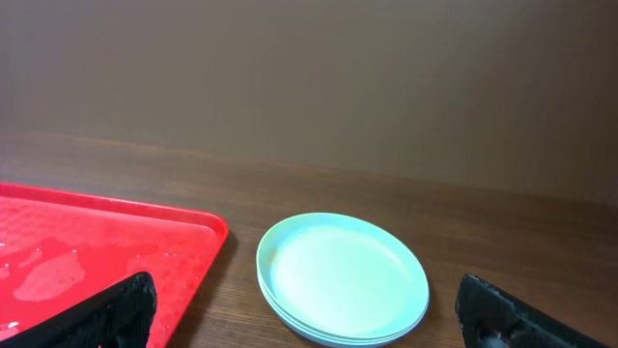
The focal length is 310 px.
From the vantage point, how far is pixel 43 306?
11.26 inches

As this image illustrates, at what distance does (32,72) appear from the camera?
0.619 m

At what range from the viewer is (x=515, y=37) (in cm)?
48.6

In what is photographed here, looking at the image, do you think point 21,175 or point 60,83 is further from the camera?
point 60,83

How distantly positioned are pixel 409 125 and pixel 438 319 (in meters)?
0.350

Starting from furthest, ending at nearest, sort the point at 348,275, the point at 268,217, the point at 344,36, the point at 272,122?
the point at 272,122 → the point at 344,36 → the point at 268,217 → the point at 348,275

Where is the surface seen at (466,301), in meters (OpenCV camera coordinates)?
(0.046, 0.037, 0.089)

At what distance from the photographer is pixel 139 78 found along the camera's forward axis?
59.6 centimetres

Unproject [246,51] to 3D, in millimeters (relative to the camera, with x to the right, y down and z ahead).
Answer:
(-104, -212, 549)

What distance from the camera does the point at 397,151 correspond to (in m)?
0.593

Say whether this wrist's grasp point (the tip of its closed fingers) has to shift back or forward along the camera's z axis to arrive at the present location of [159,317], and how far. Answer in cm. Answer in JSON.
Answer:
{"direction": "forward", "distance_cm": 19.1}

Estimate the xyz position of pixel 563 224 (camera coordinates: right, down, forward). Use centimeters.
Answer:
(42.2, 8.5, 50.8)

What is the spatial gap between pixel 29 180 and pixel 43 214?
129mm

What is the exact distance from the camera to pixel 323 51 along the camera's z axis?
20.97 inches

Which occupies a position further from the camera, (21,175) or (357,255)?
(21,175)

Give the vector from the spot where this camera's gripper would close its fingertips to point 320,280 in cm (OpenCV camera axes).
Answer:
(1.5, 8.2, 24.5)

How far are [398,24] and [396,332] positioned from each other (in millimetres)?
446

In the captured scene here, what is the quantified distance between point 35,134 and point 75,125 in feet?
0.292

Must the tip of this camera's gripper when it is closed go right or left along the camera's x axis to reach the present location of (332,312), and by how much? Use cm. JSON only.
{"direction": "right", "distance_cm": 2.6}

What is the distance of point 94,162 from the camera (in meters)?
0.561

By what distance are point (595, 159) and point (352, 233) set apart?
488mm

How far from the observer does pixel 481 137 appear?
56.2 cm

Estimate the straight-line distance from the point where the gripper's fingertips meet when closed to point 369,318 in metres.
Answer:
0.241

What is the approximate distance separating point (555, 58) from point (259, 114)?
501mm

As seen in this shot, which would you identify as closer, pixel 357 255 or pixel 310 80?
pixel 357 255

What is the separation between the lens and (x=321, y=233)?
40.1cm

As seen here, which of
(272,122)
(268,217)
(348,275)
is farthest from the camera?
(272,122)
